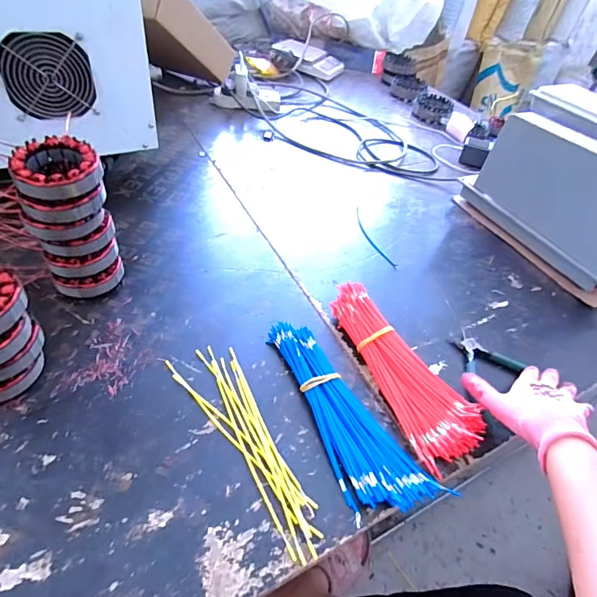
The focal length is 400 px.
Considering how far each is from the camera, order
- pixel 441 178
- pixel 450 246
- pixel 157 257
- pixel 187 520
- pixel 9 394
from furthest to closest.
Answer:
1. pixel 441 178
2. pixel 450 246
3. pixel 157 257
4. pixel 9 394
5. pixel 187 520

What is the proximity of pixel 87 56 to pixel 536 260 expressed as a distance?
81.4cm

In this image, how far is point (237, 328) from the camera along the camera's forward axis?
535 millimetres

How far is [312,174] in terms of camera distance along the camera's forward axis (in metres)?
0.86

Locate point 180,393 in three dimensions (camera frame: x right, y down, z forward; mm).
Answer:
(-137, 110, 458)

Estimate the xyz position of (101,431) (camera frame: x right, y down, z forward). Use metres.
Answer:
(-0.208, 0.140, 0.418)

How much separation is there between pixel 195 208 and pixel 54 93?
256 millimetres

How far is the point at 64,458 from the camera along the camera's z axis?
395mm

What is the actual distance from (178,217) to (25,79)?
276mm

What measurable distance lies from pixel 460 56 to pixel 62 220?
6.269 feet

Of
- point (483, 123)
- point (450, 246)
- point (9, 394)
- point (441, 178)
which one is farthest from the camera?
point (483, 123)

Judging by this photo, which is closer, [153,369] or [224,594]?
[224,594]

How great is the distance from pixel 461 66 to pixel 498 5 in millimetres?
269

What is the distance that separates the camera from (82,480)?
38.2 cm

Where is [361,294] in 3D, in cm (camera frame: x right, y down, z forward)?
(8.7, -0.6, 54.7)

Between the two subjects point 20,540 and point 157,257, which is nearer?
point 20,540

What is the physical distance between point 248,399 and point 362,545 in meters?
0.43

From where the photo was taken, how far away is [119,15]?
0.56 m

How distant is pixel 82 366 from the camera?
0.47m

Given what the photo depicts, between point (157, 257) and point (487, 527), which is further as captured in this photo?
point (487, 527)

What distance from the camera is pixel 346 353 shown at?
526 mm

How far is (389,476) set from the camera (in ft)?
1.33

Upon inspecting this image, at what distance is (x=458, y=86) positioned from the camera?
1.91 metres
